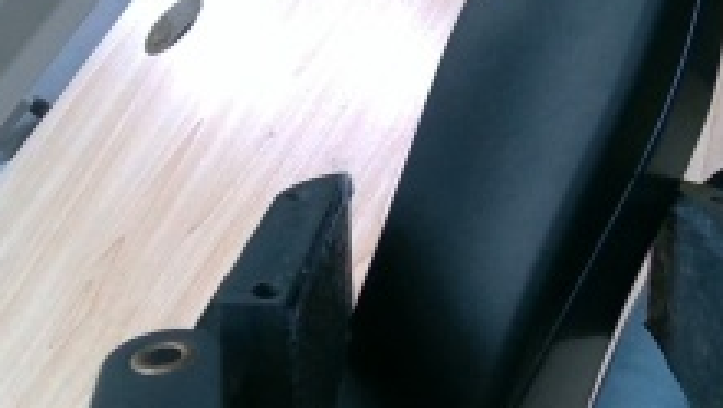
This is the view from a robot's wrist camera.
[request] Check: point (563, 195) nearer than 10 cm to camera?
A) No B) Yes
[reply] B
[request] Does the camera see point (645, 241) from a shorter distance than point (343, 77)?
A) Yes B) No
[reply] A
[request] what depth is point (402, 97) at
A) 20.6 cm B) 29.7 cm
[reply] B
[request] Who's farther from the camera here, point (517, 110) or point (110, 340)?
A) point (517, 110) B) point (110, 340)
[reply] B
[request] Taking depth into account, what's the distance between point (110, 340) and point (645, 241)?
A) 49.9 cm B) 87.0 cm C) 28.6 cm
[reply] C
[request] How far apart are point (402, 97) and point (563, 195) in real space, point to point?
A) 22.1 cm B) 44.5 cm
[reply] A
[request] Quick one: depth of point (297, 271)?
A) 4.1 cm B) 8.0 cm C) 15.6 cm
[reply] B
